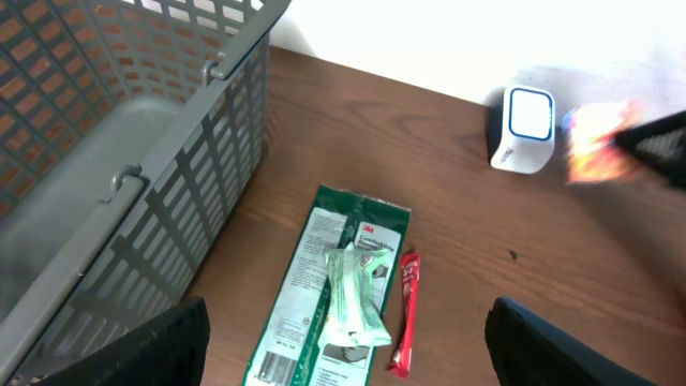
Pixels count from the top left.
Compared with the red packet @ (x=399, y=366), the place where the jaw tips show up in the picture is higher.
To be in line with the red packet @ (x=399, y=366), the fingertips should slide 6.3 cm right.
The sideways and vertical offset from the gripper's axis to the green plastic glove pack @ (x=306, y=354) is 4.4 cm left and 26.9 cm down.
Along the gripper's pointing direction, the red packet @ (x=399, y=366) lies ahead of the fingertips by 20.1 cm.
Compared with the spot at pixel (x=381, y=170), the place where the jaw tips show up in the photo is lower.
